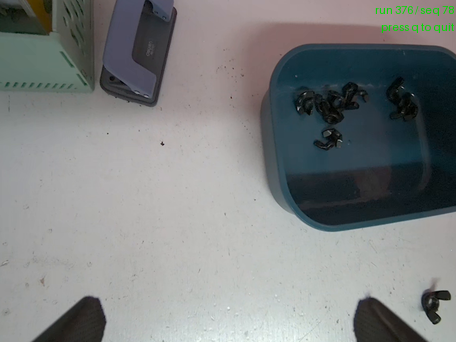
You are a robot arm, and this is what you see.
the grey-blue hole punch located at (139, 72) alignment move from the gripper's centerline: Left by 0.081 m, up by 0.047 m
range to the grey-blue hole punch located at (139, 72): 0.244 m
